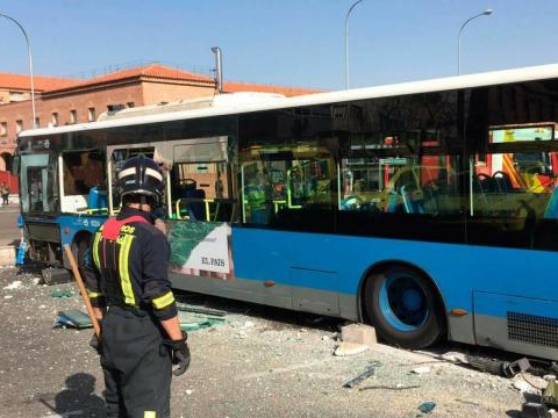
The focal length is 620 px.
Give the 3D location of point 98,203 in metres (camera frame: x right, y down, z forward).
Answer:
(-3.20, -0.09, 10.92)

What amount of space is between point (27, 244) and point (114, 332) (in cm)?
1062

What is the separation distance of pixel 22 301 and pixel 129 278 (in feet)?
25.1

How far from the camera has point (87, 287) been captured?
11.8 feet

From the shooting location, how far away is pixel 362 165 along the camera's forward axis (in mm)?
6696

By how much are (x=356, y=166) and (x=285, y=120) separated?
3.93ft

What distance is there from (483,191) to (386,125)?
4.13 ft

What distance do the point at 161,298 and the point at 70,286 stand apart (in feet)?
28.4

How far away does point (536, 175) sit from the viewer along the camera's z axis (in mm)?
5393

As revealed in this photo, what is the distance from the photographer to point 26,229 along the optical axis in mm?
12783

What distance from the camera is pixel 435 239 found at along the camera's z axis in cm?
611

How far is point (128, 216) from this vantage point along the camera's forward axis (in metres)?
3.31

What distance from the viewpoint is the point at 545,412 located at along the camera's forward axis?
442 centimetres

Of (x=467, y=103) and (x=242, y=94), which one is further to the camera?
(x=242, y=94)

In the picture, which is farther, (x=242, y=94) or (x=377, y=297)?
(x=242, y=94)

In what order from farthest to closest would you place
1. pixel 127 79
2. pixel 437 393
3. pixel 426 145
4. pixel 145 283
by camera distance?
pixel 127 79, pixel 426 145, pixel 437 393, pixel 145 283

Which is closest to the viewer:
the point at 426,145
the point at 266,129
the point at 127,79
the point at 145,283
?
the point at 145,283

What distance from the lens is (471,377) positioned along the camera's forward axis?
18.0 ft

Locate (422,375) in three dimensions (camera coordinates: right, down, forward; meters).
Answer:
(1.30, 1.51, 5.57)

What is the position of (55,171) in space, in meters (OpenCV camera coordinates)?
(-4.22, -0.71, 11.63)

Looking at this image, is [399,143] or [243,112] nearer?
[399,143]

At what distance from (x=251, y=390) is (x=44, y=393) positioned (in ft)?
6.09

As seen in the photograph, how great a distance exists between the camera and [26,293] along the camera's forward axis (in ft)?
35.0
